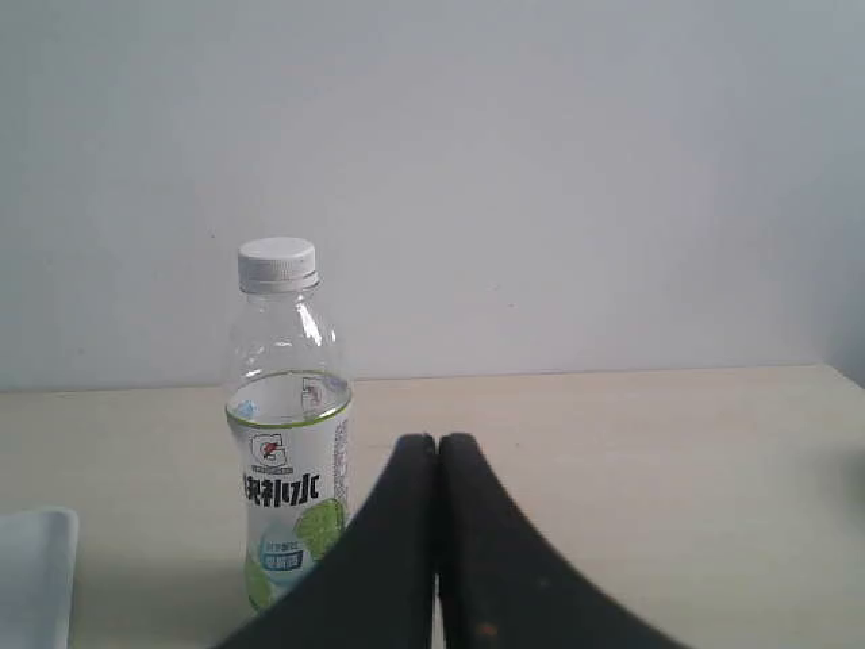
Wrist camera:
depth to the white bottle cap at (277, 264)	34.2 cm
L/R of the label at (292, 487) w.r.t. gripper	left
the label at (292, 487) offset above or below gripper aim (wrist camera)	down: 14.9 cm
